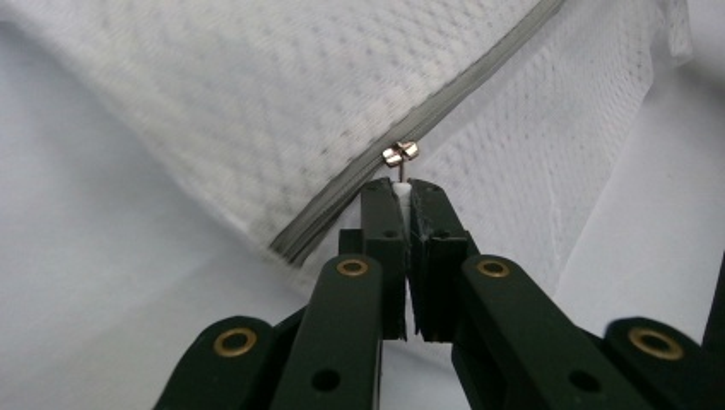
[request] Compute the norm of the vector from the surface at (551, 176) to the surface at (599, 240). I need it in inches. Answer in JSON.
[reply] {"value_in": 1.4}
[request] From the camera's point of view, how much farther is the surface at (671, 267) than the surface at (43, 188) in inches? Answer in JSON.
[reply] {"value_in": 2.1}
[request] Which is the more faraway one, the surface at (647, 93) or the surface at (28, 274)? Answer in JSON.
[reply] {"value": "surface at (647, 93)"}
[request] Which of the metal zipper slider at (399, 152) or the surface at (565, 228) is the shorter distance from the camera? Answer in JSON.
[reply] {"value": "metal zipper slider at (399, 152)"}
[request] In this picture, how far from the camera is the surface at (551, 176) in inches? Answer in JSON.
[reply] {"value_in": 7.1}
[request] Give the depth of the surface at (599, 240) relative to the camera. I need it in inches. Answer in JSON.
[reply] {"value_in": 6.8}
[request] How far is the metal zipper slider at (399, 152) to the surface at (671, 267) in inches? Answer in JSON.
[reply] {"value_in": 5.9}
